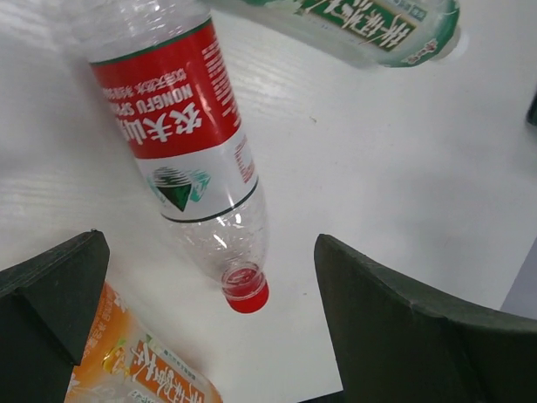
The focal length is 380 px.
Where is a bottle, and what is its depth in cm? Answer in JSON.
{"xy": [140, 23], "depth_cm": 15.1}
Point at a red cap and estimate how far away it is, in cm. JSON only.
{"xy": [248, 294], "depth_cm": 26.2}
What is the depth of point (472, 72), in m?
0.382
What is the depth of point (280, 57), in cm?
26.0
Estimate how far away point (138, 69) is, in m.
0.159
